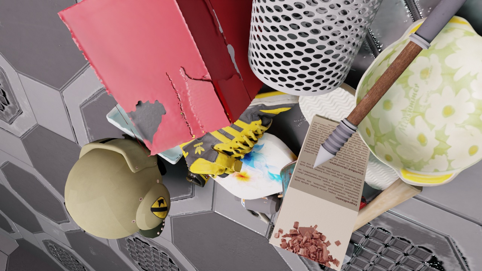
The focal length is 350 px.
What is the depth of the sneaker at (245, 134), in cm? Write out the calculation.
Edges: (188, 168), (298, 96)
Actual span parallel to the image plane: about 22.5 cm
Apparent span = sqrt((298 - 188)^2 + (168 - 96)^2) = 131 px
Depth = focal length * actual span / apparent span = 350 * 22.5 / 131 = 60.1 cm
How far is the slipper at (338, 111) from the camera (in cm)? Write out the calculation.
Edges: (331, 91), (382, 190)
Actual span parallel to the image plane: about 18.5 cm
Apparent span = sqrt((382 - 331)^2 + (190 - 91)^2) = 111 px
Depth = focal length * actual span / apparent span = 350 * 18.5 / 111 = 58.3 cm
